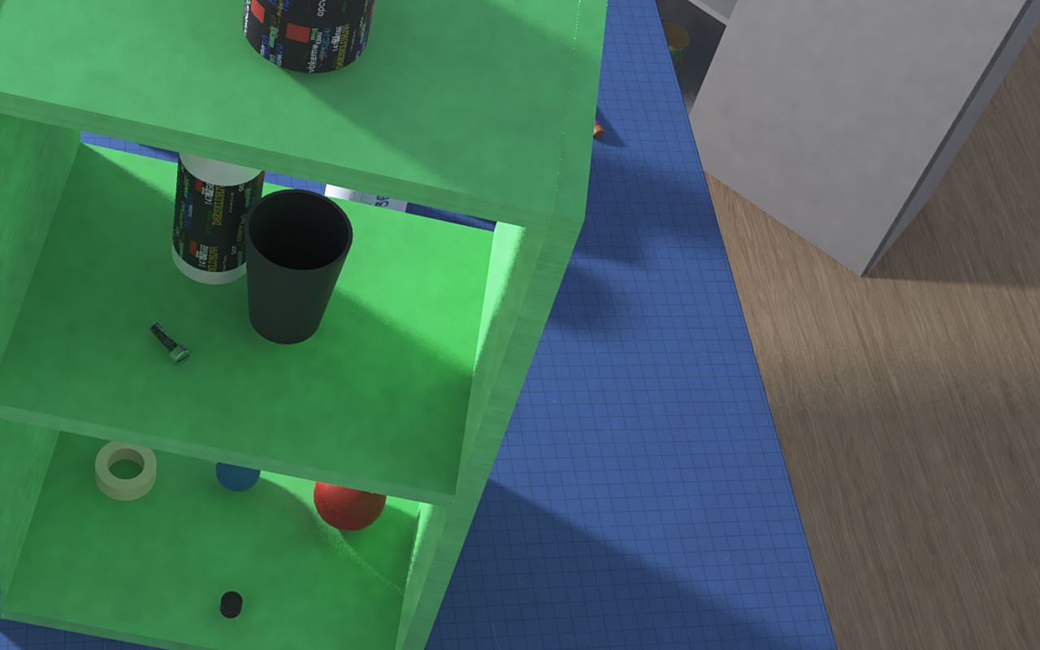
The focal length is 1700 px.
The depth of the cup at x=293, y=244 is 1.24 meters.
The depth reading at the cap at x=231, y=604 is 1.44 meters.
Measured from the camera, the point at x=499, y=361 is 1.08 meters away.
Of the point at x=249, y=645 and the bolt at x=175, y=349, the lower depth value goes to the bolt at x=175, y=349.
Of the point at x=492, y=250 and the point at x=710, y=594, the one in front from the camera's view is the point at x=492, y=250.
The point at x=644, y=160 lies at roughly 1.89 meters from the camera.
